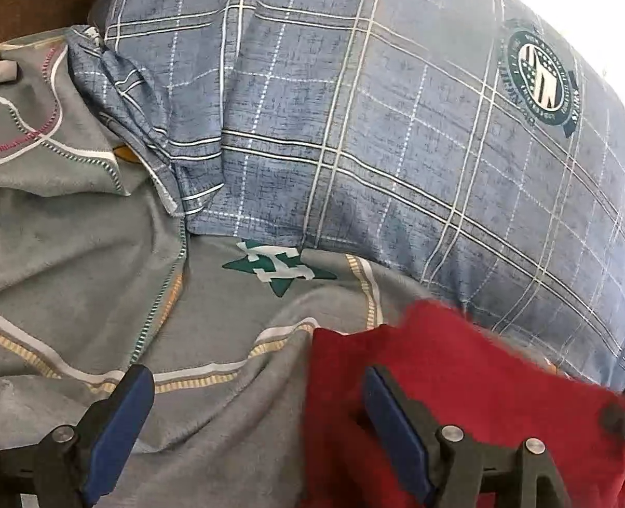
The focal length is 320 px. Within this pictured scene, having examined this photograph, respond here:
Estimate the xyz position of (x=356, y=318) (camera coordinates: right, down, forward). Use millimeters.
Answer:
(40, 55, 275)

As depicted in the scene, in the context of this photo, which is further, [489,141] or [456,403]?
[489,141]

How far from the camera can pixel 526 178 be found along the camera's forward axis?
30.7 cm

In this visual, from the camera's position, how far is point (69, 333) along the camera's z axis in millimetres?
150

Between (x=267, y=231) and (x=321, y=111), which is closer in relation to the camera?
(x=321, y=111)

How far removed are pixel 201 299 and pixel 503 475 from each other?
9.27 inches

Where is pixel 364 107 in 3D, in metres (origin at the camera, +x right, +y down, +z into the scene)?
(0.053, -0.140, 0.282)

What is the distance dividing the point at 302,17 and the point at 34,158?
0.271 m

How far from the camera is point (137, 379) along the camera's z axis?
8.7cm

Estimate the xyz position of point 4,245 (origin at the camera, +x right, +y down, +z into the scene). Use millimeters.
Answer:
(-169, -10, 116)

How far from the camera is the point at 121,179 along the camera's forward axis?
7.87 inches

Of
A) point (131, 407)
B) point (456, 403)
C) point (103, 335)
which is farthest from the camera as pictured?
point (103, 335)

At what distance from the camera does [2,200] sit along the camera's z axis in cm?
11.8

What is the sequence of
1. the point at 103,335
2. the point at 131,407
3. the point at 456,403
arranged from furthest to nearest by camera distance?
the point at 103,335 > the point at 456,403 > the point at 131,407

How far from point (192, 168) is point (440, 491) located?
1.007ft

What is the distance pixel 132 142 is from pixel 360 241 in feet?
0.747

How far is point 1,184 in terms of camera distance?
0.367 feet

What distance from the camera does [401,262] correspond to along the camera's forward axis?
0.327 meters

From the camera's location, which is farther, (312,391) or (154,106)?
(154,106)

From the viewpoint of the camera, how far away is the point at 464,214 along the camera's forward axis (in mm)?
311

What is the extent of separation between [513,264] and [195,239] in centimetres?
35.8

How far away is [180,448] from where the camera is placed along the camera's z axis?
133 mm

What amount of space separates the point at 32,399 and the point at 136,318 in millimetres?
107
